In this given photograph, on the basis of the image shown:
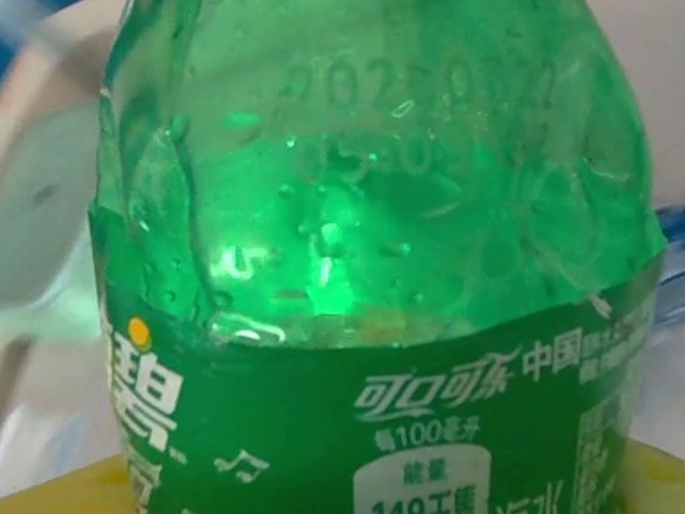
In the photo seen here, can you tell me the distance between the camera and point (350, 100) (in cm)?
6.1

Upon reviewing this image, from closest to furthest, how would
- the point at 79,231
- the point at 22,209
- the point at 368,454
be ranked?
the point at 368,454
the point at 79,231
the point at 22,209

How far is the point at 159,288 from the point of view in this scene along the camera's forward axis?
6.3cm

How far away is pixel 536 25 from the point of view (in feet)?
0.217

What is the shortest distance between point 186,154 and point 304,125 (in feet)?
0.036

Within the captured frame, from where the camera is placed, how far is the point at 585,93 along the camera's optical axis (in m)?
0.068

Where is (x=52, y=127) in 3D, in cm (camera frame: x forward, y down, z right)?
(82.2, -15.0, -33.4)

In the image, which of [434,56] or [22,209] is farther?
[22,209]

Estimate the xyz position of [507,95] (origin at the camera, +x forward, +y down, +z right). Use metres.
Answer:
(0.063, -0.015, 0.015)

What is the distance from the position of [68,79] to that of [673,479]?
0.979m

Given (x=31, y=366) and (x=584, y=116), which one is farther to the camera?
(x=31, y=366)

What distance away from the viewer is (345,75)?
0.062 m

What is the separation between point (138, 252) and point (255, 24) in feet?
0.076

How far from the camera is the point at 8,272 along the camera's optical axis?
2.384 feet

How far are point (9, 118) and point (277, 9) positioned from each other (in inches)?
35.94

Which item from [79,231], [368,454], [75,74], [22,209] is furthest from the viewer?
[75,74]

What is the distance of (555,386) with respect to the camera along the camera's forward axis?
0.062 m

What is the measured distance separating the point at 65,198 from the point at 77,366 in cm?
17.3

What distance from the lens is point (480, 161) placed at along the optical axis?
2.43 inches

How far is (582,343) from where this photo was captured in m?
0.063

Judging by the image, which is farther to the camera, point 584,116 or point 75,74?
point 75,74

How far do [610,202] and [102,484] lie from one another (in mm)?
63

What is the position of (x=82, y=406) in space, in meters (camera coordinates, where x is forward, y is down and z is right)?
(0.710, 0.146, -0.255)
